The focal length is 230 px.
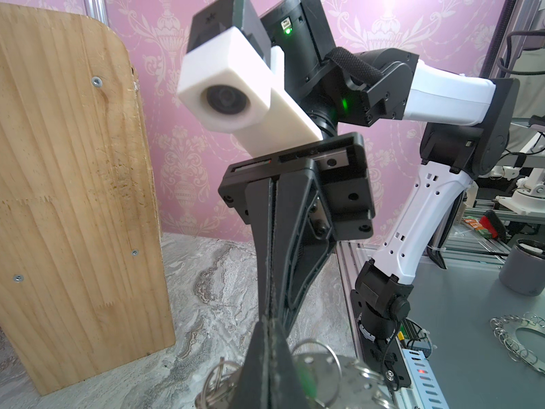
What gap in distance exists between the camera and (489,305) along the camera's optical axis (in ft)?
1.831

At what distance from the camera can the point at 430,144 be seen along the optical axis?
1.259ft

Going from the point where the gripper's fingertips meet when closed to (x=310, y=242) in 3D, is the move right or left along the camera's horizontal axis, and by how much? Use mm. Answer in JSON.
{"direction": "right", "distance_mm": 28}

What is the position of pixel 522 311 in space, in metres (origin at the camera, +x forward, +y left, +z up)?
(0.551, -0.586, -0.234)

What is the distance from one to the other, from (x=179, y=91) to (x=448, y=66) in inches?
27.81

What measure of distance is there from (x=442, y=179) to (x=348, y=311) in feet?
1.063

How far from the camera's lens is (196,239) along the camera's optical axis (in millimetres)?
753

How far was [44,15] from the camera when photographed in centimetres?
21.4

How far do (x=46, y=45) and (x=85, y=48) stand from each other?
0.103 feet

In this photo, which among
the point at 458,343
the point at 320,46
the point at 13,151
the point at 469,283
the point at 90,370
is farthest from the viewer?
the point at 469,283

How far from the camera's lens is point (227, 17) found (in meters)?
0.084

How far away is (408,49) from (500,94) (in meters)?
0.326

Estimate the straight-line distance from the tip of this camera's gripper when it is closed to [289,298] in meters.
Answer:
0.026

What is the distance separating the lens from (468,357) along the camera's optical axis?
17.58 inches

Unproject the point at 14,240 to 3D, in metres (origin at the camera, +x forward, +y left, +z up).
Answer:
(0.268, 0.306, -0.040)

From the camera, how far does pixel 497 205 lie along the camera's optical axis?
1.069 meters

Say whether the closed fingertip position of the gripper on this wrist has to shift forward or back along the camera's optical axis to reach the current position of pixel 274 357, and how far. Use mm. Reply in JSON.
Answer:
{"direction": "back", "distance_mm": 22}

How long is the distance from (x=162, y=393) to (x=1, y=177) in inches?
13.95

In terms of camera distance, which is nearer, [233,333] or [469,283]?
[233,333]

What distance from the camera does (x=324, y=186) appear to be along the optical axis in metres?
0.157

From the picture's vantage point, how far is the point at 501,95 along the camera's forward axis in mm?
309

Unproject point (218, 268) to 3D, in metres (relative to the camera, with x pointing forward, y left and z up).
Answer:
(0.630, 0.149, -0.164)

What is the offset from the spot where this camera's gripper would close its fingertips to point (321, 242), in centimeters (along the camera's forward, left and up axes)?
(6.0, -3.5, 2.6)

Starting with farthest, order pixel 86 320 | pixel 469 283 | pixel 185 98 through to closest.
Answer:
pixel 469 283 > pixel 86 320 > pixel 185 98

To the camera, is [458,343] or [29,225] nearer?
[29,225]

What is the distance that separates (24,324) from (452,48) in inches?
37.00

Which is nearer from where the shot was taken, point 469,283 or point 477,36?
point 477,36
